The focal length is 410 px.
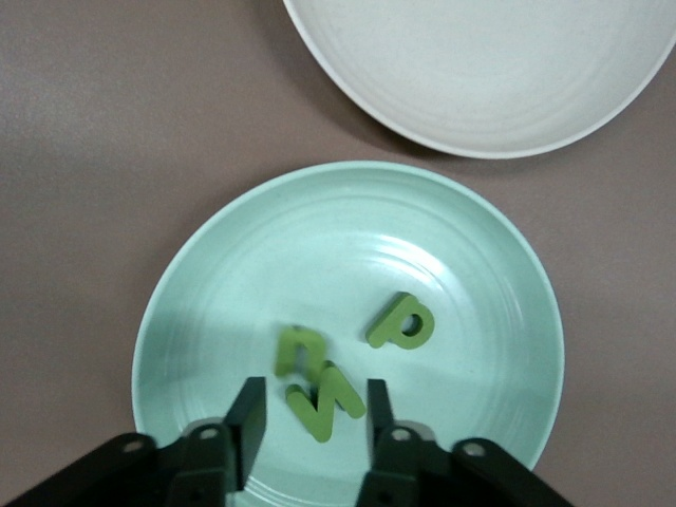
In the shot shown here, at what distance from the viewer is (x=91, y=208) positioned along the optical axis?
18.5cm

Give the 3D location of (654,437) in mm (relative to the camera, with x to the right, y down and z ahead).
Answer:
(189, 108, 245)

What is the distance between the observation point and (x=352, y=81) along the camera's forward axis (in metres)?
0.177

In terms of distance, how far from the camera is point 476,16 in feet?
0.643

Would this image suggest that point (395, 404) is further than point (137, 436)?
Yes

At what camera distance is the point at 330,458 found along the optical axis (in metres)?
0.209

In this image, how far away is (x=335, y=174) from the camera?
174mm

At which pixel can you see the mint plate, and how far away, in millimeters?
(211, 263), 181 millimeters

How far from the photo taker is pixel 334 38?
0.179 m

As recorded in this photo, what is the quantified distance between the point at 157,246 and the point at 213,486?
0.131m

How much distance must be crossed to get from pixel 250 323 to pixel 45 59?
14.6 cm

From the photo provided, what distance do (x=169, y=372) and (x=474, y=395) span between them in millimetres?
153

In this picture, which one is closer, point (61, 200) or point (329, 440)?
point (61, 200)

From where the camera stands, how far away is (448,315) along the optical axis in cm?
21.0

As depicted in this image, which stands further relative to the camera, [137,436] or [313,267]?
[313,267]

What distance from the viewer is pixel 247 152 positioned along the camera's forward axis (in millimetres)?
192

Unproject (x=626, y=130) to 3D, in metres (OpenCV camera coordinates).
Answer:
(0.154, -0.069, 0.219)

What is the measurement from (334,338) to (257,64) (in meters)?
0.135
